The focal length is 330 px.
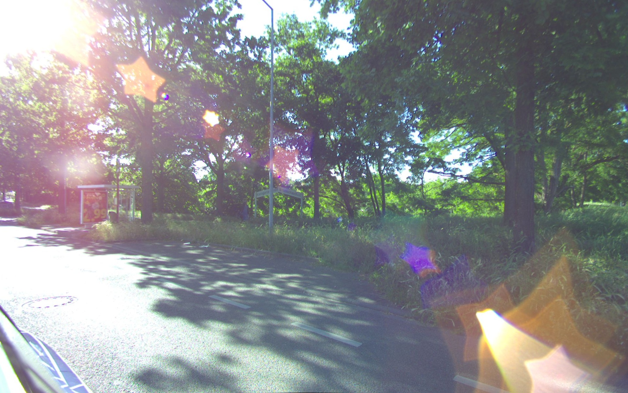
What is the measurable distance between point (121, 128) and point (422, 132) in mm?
23505

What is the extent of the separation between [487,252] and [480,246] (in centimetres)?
22

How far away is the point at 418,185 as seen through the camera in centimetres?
2424

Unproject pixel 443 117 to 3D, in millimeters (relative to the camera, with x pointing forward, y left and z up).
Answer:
(8341, -3429, 1941)

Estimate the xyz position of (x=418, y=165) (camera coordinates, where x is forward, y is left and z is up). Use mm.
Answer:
(21244, -7144, 1888)

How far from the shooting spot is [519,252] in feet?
17.3

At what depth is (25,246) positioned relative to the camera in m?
11.5

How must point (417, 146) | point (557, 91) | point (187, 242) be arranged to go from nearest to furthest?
point (557, 91) → point (187, 242) → point (417, 146)

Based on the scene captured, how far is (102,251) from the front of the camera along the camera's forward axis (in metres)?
10.8

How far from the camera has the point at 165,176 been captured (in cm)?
3570

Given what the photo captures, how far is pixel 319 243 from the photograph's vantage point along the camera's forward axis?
28.8ft

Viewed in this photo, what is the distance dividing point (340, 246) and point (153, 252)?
247 inches

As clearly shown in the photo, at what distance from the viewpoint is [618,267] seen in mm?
4821

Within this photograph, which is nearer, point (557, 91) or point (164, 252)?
point (557, 91)

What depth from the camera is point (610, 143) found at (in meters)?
22.9

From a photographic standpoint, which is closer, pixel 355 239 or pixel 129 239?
pixel 355 239

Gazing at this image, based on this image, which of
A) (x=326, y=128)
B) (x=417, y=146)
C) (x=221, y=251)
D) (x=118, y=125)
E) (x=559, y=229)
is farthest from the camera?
(x=118, y=125)

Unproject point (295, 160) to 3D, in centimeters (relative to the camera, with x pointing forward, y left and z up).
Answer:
(1890, 77, 194)

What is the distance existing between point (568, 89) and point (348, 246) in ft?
16.4

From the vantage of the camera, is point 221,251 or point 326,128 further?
point 326,128

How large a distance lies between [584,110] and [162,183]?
32.6 meters

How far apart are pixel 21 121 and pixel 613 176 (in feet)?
206

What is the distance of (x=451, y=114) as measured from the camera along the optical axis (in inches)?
316
